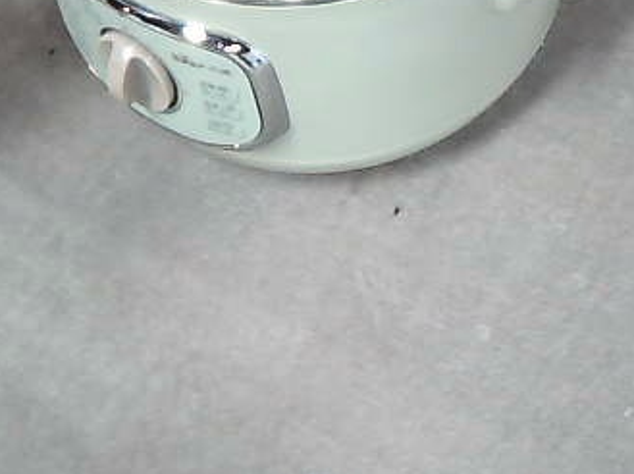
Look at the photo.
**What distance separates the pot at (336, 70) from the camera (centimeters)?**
35

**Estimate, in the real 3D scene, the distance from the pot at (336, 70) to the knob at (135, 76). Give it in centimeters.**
8

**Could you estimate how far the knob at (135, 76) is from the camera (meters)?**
0.36

